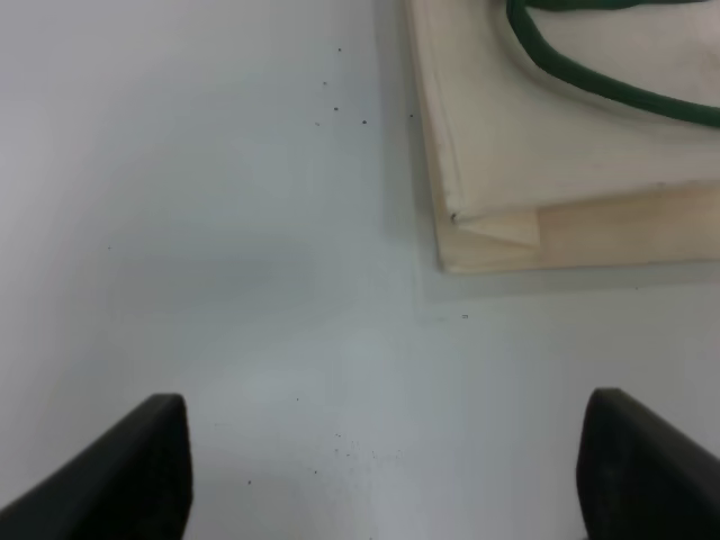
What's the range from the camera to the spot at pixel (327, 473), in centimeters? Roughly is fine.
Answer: It's about 35 centimeters away.
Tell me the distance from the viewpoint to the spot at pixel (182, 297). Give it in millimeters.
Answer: Roughly 379 millimeters from the viewpoint.
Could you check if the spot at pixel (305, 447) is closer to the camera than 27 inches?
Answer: Yes
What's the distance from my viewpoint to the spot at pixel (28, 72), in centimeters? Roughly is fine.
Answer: Its depth is about 42 centimeters.
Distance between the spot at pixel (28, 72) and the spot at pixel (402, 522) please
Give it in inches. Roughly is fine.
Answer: I'd say 13 inches.
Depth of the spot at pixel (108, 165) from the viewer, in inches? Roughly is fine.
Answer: Estimated at 16 inches.
